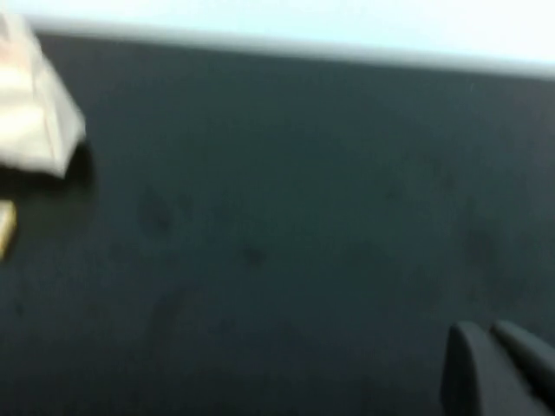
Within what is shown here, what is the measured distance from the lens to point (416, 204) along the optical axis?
1.545ft

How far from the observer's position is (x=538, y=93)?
1.978 feet

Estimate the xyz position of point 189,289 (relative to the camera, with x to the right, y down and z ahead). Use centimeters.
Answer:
(-6.4, 5.2, 39.0)

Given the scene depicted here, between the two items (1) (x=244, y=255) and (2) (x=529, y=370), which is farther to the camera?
(1) (x=244, y=255)

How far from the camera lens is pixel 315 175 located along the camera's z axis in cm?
48.0

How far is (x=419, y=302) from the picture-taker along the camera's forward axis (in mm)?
405

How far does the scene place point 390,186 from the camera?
48.2cm

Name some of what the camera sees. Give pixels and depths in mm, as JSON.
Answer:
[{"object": "case", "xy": [35, 112], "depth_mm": 418}]

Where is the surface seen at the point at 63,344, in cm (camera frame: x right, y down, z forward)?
(-14.1, 8.3, 35.3)

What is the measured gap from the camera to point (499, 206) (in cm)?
48.0

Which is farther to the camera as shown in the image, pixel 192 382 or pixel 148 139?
pixel 148 139

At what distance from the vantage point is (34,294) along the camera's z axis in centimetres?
37.4

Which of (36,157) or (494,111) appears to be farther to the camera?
(494,111)

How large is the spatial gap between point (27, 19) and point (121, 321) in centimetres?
39.3

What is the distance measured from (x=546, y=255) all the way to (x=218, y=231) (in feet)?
0.913

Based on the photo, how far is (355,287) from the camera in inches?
16.03

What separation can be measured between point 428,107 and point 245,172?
225mm

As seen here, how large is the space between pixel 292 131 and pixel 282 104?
0.135 feet
